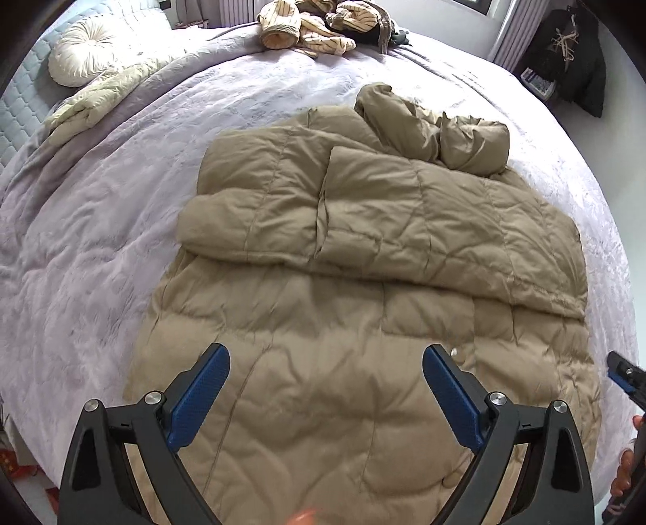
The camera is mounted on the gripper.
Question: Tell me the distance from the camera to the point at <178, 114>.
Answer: The camera is separated from the point at <178, 114> by 35.6 centimeters.

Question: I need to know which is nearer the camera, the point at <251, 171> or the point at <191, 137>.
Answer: Weighing the point at <251, 171> against the point at <191, 137> for camera distance, the nearer is the point at <251, 171>.

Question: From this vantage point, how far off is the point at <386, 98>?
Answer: The distance from the camera to the point at <386, 98> is 26.1 centimeters.

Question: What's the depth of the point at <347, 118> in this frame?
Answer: Along the camera's viewing axis, the point at <347, 118> is 26.3 centimeters out.

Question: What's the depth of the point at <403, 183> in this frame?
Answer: The point at <403, 183> appears at a camera distance of 23.1 centimeters.

